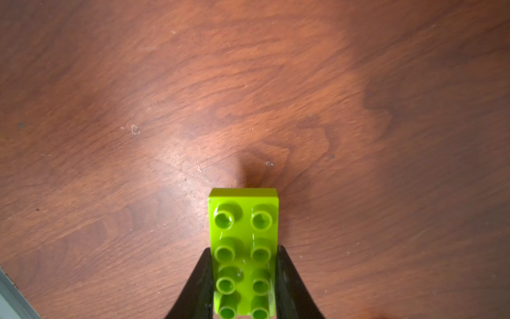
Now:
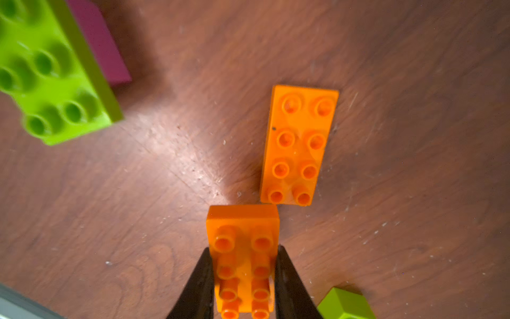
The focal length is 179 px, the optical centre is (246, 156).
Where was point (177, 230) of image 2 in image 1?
out of view
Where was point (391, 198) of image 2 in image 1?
out of view
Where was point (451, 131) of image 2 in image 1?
out of view
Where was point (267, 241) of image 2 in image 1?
moved
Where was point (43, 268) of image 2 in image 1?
out of view
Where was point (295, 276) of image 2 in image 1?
on the gripper
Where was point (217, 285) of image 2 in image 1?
moved
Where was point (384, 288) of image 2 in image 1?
out of view
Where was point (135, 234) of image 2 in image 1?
out of view
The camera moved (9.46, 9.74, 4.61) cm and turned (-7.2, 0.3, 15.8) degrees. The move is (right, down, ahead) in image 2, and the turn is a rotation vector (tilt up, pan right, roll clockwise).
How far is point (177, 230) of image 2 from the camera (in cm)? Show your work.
Match in image 1: out of view, so can't triangulate
Depth ≈ 12.7 cm
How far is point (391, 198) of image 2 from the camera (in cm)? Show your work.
Match in image 1: out of view, so can't triangulate
Depth ≈ 12.1 cm
